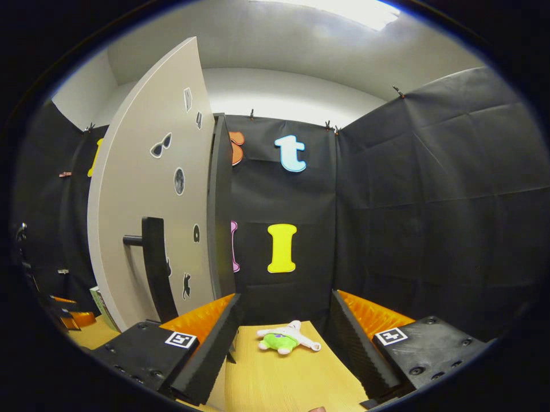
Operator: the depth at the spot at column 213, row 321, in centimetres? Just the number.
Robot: 9.4
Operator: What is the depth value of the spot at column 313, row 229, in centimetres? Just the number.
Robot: 104.8
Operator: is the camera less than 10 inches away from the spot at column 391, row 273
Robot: no
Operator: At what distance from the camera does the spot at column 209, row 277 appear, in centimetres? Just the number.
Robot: 38.2
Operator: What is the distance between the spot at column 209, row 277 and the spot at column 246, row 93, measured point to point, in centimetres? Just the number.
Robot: 137.1
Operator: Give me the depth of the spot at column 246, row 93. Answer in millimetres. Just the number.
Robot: 1126
